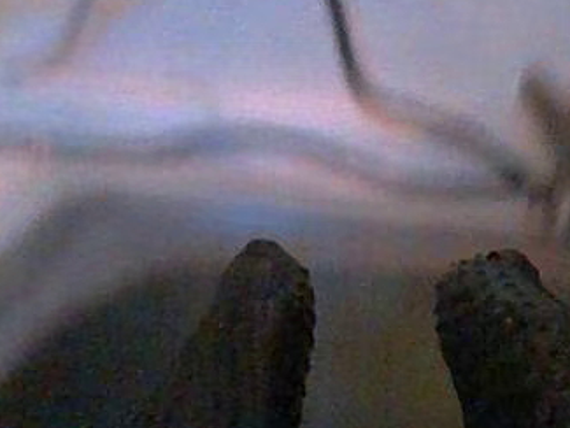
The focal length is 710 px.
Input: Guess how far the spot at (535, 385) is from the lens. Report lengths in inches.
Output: ~2.7 in
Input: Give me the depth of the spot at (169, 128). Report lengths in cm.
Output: ~40.3 cm
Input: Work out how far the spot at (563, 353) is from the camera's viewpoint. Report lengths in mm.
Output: ~72 mm
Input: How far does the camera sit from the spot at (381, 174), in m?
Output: ~0.392 m
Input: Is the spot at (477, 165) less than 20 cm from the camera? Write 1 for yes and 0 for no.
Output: 0
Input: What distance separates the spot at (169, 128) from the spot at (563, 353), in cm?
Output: ~35.1 cm
